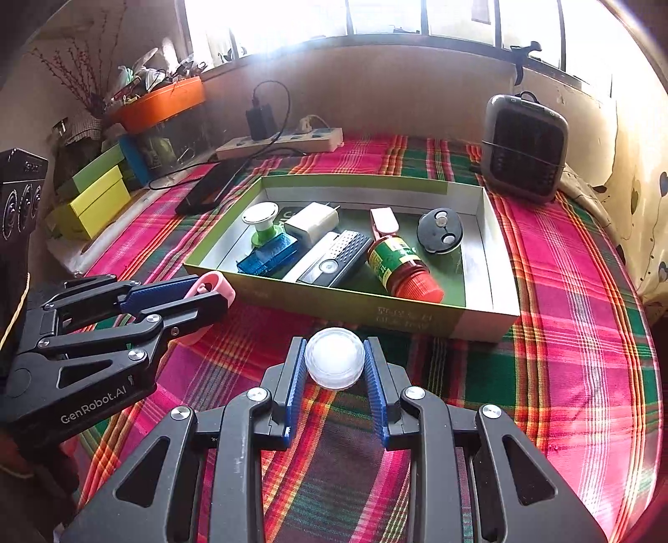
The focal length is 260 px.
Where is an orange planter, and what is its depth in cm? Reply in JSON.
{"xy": [163, 105], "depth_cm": 36.2}
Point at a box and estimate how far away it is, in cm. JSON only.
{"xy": [480, 320], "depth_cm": 13.1}
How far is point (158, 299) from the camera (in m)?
0.129
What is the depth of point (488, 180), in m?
0.283
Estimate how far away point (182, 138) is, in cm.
48.1
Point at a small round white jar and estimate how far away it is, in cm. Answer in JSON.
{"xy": [334, 362], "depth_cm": 10.5}
